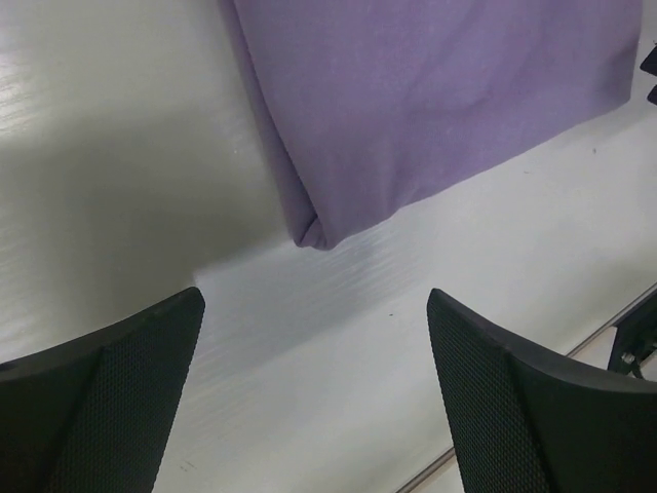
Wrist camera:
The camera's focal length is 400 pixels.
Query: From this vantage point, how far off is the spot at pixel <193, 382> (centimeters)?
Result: 17.0 cm.
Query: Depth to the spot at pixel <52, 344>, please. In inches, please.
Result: 5.3 in.
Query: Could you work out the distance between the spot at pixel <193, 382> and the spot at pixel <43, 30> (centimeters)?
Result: 13.3 cm.
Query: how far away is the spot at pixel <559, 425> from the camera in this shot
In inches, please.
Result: 2.5 in.
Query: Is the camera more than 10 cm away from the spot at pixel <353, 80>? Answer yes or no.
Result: Yes.
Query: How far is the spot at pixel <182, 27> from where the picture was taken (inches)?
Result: 4.7 in.
